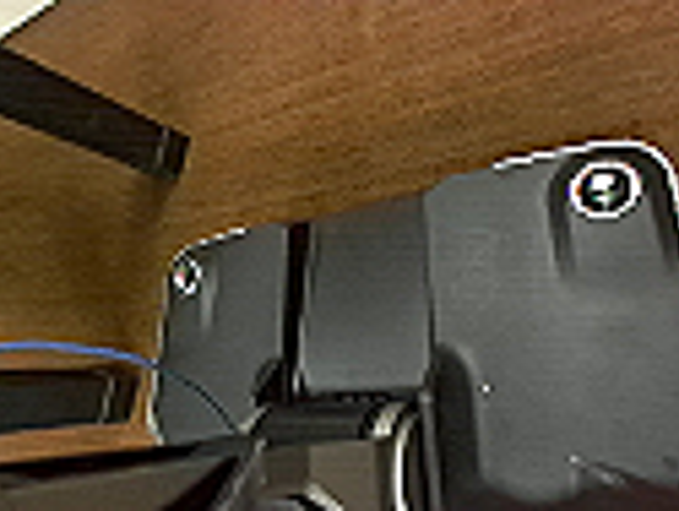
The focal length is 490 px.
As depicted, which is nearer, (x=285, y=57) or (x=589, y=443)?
(x=589, y=443)

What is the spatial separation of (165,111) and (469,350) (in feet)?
2.864

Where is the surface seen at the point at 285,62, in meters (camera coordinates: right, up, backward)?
(-0.101, 0.360, -0.912)

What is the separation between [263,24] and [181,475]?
894 millimetres

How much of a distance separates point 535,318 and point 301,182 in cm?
46.6

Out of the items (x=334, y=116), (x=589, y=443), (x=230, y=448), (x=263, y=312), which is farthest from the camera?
(x=334, y=116)

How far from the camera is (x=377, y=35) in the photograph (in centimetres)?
84.1

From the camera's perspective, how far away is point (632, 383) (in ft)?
1.342

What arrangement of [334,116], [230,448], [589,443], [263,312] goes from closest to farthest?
[230,448]
[589,443]
[263,312]
[334,116]

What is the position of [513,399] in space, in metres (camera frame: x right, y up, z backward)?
(0.158, -0.131, -0.445)

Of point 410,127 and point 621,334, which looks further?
point 410,127

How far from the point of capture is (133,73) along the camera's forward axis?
43.56 inches

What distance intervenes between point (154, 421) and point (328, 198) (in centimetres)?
40.5

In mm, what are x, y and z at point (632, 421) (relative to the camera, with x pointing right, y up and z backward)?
(241, -137, -402)

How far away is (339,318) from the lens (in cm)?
60.9

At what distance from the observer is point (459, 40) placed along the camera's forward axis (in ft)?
2.545

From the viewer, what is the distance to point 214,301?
0.678m

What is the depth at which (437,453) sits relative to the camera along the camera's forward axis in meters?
0.430

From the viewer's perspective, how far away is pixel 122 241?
3.585 feet

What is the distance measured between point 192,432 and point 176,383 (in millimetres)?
76

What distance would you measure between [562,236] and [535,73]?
0.338 metres

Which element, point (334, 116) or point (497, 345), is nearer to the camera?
point (497, 345)

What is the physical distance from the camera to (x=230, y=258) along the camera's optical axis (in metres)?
0.685
